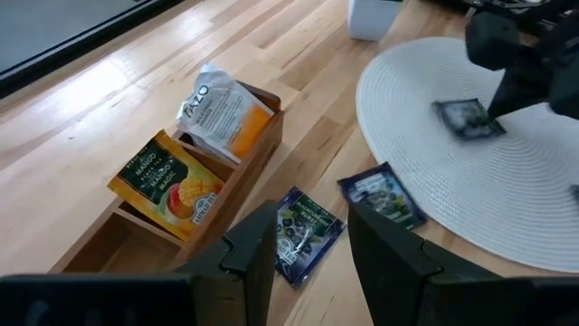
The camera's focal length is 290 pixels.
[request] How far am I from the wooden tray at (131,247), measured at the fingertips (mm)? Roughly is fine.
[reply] approx. 214 mm
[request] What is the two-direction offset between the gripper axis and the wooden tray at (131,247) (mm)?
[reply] 150 mm left / 99 mm down
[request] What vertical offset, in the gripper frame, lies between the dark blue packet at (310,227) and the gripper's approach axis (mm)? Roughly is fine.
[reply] 95 mm down
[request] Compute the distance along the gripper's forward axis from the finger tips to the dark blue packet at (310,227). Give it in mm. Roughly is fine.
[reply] approx. 146 mm
